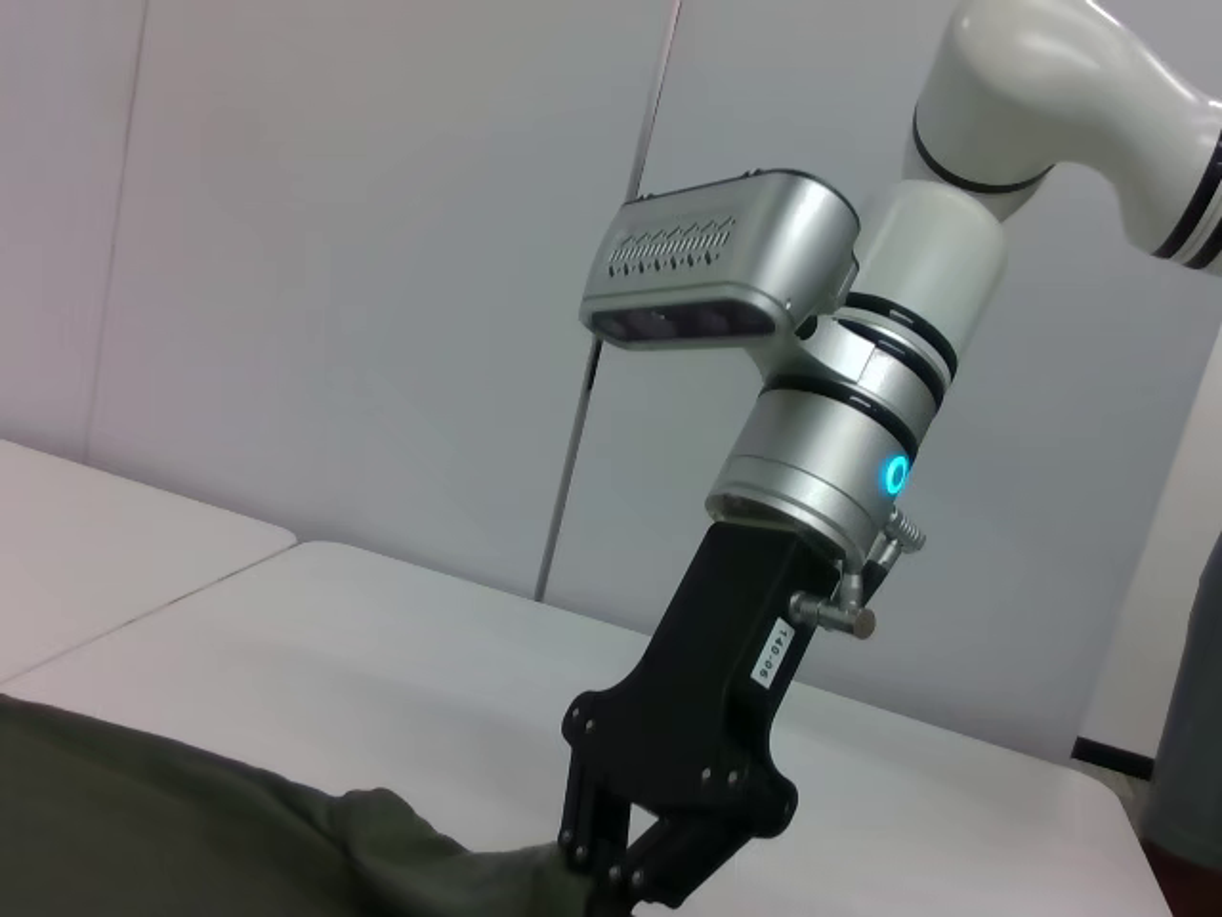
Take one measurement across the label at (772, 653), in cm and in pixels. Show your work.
Real span ≈ 2.1 cm
Edge pixels: (759, 682), (787, 623)
Span in the image = √((787 - 759)² + (682 - 623)²) = 65 px
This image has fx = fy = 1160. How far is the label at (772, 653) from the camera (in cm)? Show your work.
Distance = focal length · real span / span in the image = 1160 · 2.1 / 65 = 37.5 cm
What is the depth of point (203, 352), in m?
0.844
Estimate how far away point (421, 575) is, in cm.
82.2
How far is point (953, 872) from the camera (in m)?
0.588
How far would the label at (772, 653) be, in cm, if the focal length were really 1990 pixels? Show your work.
Distance = focal length · real span / span in the image = 1990 · 2.1 / 65 = 64.3 cm
